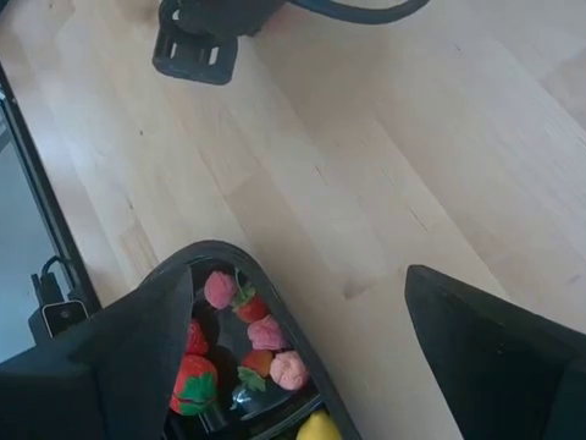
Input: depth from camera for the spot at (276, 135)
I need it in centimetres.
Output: Approx. 33.4 cm.
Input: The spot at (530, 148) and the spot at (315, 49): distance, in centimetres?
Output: Approx. 17.6 cm.
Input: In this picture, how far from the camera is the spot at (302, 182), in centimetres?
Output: Approx. 32.4 cm.
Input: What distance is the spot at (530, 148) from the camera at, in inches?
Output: Approx. 10.4 in.
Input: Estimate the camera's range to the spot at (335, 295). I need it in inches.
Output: Approx. 12.2 in.
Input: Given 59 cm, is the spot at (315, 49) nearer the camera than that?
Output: Yes.
